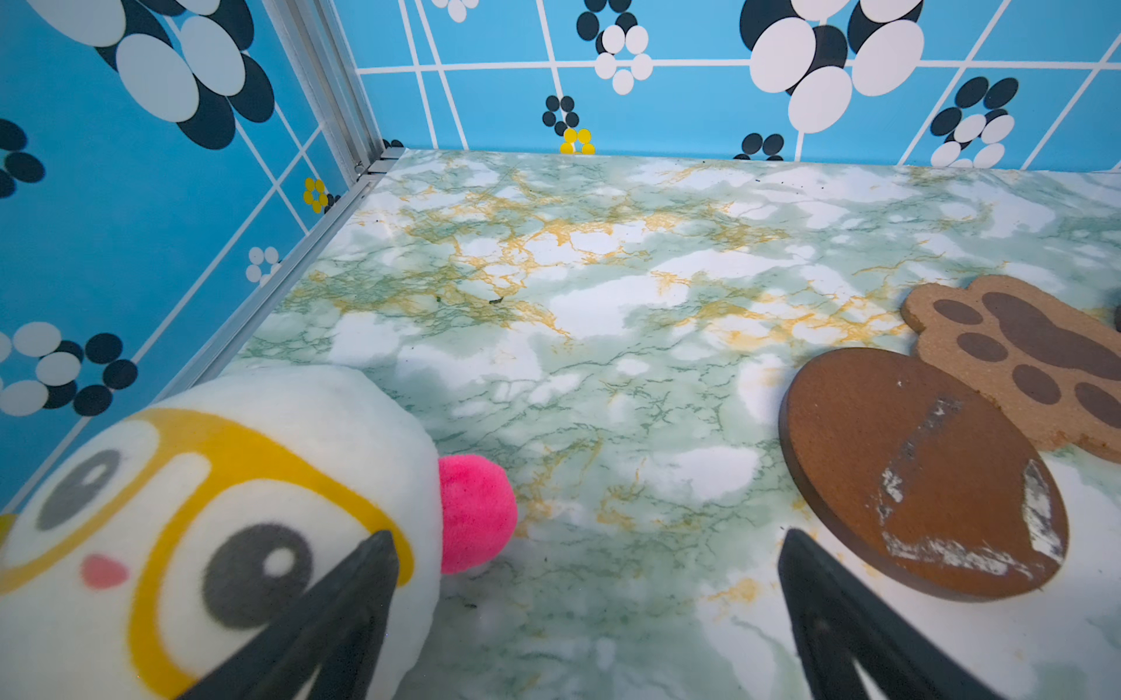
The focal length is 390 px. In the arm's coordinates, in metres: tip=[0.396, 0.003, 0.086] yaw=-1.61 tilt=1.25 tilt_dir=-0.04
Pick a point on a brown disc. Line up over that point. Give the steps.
Brown disc: at (921, 473)
Where the gripper would land: (580, 624)
Gap right in the image ≈ 0.155 m
Gap up in the image ≈ 0.050 m
Image right, in the arm's axes = (cos(yaw), sin(yaw)) = (cos(-1.61), sin(-1.61)) = (-0.039, -0.999)
Image up, in the arm's axes = (-sin(yaw), cos(yaw)) = (0.999, -0.039)
Move = gap right × image right + gap up × image up = 0.155 × (-0.039, -0.999) + 0.050 × (0.999, -0.039) = (0.044, -0.157) m
New position = tip + move = (0.396, 0.003) + (0.044, -0.157) = (0.440, -0.154) m
Distance to move = √(0.044² + (-0.157)²) = 0.163 m
Lined up to begin with (within 0.02 m)? 0.163 ≥ 0.02, so no
